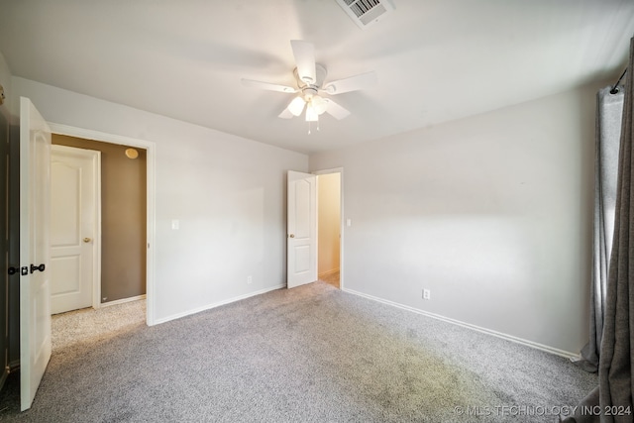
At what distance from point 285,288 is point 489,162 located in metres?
3.40

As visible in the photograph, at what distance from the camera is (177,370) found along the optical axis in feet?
6.10

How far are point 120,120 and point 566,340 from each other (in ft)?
16.1

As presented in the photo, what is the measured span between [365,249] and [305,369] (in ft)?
6.61

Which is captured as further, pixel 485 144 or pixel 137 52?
pixel 485 144

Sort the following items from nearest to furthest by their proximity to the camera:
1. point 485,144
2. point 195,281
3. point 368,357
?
point 368,357 → point 485,144 → point 195,281

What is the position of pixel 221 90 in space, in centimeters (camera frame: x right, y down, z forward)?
(-88, -112, 207)

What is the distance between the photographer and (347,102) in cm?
228

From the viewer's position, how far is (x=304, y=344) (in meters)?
2.24

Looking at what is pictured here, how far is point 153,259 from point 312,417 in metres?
2.34

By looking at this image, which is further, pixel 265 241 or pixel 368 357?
pixel 265 241

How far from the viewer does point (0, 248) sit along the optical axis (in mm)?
1703

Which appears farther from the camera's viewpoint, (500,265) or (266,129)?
(266,129)

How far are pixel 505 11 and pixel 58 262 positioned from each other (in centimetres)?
503

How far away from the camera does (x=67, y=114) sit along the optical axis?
2125mm

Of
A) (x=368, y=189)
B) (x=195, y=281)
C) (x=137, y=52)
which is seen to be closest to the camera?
(x=137, y=52)

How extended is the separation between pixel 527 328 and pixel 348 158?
3.01 metres

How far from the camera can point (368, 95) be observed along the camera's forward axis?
7.04 ft

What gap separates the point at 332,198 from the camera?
5.09m

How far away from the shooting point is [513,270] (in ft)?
7.59

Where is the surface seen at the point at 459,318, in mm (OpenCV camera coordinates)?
(1692, 1273, 2662)

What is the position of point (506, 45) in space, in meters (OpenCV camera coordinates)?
(1.28, -1.12, 1.51)

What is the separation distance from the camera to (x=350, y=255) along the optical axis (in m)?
3.74
